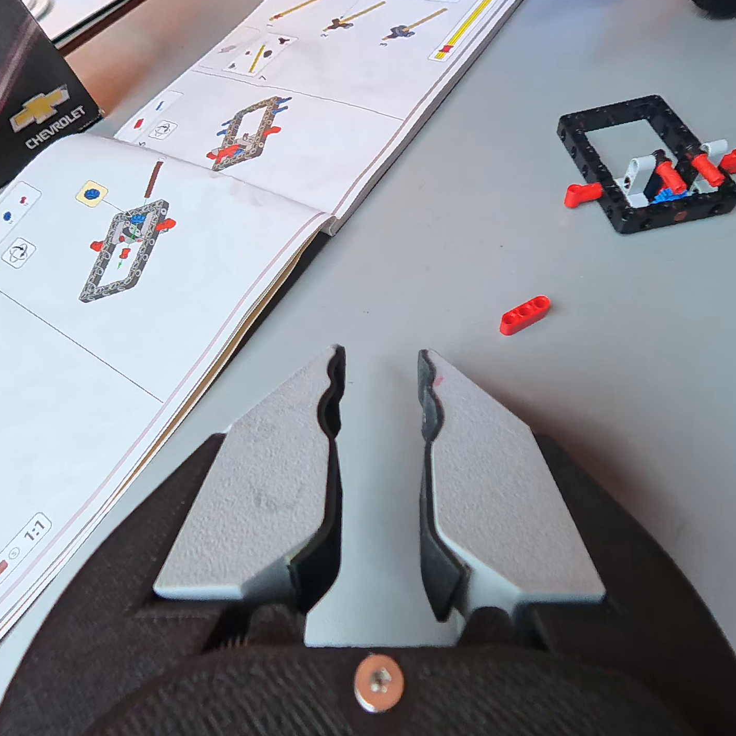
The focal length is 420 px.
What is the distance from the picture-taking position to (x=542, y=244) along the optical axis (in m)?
0.208

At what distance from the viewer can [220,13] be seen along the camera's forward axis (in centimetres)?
37.6

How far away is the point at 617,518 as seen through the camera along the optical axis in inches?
2.82

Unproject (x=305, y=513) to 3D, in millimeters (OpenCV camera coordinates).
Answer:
(-11, 27, 75)

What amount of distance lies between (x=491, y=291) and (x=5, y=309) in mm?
259

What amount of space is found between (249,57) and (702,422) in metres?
0.371

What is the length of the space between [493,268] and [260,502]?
0.553 feet

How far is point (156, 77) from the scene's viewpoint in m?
0.342

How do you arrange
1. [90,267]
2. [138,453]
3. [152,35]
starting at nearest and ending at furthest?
[138,453] → [90,267] → [152,35]

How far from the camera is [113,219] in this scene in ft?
0.826

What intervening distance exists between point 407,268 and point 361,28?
0.227m

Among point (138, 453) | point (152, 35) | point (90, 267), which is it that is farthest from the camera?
point (152, 35)

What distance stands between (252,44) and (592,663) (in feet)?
1.366

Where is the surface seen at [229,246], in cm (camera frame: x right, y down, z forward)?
(-7.2, -6.3, 22.8)

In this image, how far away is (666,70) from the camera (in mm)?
254

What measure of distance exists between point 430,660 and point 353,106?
0.992 ft

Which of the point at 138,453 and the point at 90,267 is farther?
the point at 90,267

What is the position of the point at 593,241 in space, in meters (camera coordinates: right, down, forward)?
(0.111, -0.061, 0.204)

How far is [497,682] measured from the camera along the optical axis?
0.155ft

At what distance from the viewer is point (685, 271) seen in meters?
0.187

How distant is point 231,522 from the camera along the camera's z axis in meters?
0.074

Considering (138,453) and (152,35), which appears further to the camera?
(152,35)
